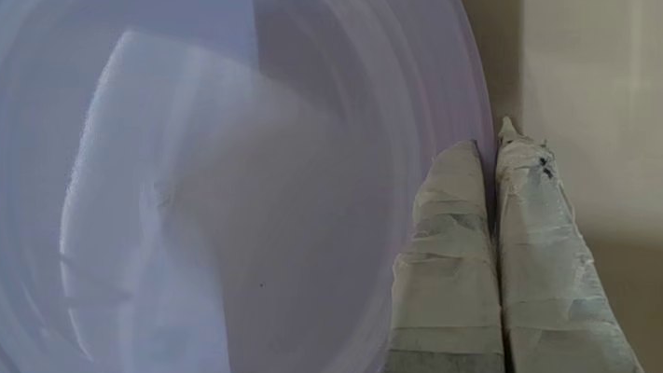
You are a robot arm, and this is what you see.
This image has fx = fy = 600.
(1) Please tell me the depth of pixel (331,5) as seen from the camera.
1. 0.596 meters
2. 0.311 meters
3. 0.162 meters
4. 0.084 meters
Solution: 3
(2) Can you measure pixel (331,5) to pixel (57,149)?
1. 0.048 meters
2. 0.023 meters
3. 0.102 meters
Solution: 3
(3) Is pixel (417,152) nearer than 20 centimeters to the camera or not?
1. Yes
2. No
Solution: 1
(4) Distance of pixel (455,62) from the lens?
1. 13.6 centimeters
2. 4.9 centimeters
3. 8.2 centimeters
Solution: 1
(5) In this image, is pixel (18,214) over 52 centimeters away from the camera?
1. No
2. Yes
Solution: 1
